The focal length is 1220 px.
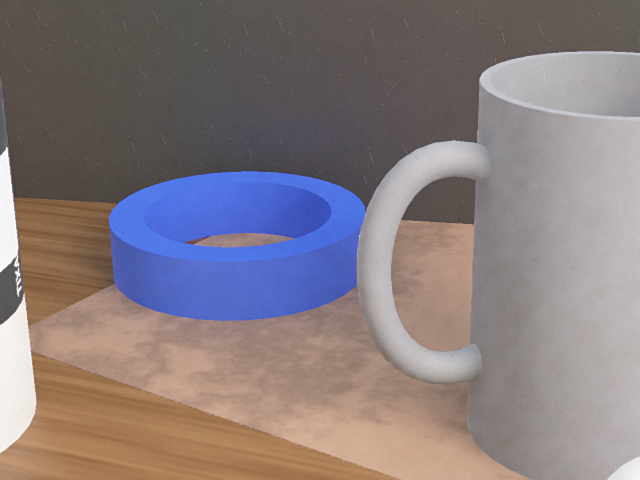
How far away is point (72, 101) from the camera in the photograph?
1.849ft

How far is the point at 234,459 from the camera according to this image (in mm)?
368

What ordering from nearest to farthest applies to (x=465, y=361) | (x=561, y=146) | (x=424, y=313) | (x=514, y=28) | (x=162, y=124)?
(x=561, y=146) < (x=465, y=361) < (x=424, y=313) < (x=514, y=28) < (x=162, y=124)

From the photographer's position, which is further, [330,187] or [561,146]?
[330,187]

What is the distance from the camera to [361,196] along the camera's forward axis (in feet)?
1.814

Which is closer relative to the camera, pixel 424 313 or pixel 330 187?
pixel 424 313

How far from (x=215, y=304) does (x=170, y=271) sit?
21 mm

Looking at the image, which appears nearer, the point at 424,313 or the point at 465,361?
the point at 465,361

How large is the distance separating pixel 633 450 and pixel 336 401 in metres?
0.100

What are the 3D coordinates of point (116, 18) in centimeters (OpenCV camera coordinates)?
(-9.1, -9.9, 54.5)

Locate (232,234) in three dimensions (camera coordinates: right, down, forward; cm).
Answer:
(-3.9, -0.2, 53.9)

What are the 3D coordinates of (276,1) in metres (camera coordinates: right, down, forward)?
(-0.019, -0.103, 0.528)

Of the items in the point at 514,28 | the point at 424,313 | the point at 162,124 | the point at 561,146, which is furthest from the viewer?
the point at 162,124

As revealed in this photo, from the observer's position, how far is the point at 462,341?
0.439m

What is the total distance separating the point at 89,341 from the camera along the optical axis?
17.41 inches

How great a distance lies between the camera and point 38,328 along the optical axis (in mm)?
453

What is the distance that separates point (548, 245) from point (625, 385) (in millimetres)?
45

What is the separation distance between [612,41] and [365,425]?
21.4cm

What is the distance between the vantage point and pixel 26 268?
19.96 inches

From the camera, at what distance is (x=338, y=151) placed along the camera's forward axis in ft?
1.795

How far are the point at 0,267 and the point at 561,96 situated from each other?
0.585 ft

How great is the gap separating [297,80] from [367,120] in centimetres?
3.6

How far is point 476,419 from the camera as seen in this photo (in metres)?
0.372
